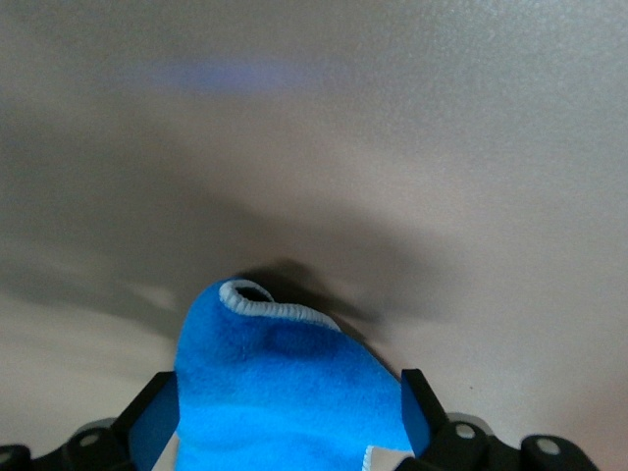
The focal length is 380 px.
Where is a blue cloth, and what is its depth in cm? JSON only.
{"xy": [280, 392], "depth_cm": 14.2}
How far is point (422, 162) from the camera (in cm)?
11.4
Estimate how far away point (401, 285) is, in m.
0.146
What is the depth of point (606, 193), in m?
0.118
